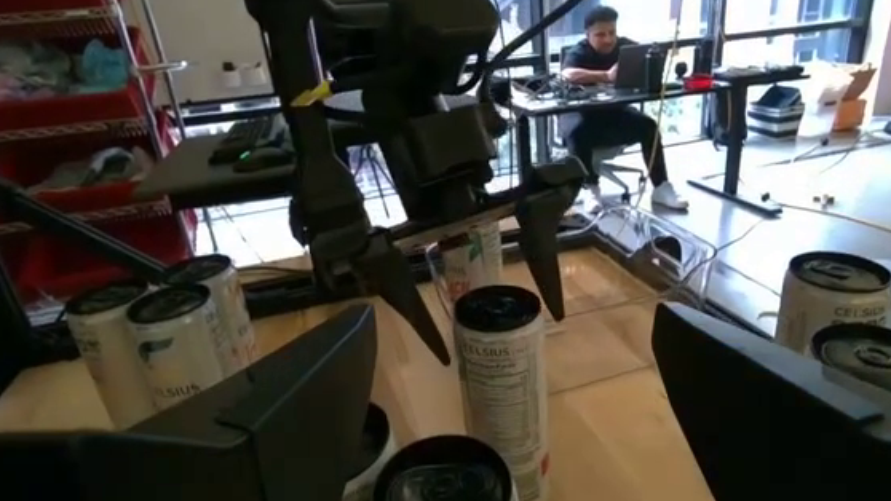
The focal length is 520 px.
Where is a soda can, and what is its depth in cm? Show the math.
Position in the image: (96, 308)
Edges: (105, 285), (112, 421)
Size in the image = √((112 − 105)² + (421 − 285)²) = 136 px
Actual size ≈ 10.4 cm
Distance from the camera = focal length × actual size / size in the image = 520 × 10.4 / 136 = 39.8 cm
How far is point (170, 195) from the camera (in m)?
1.07
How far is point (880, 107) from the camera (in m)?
4.31
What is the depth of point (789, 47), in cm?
435.4
